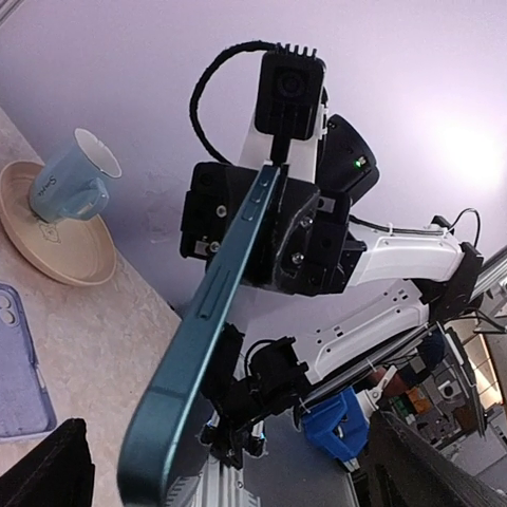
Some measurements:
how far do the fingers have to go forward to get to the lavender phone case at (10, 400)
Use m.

0.113m

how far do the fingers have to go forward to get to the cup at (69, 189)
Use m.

0.341m

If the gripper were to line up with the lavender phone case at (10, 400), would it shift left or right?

left

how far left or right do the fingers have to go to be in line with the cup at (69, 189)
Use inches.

left 7.2in

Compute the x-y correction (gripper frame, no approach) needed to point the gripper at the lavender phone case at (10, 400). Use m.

left 0.174m, then down 0.131m

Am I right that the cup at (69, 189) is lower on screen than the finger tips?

no

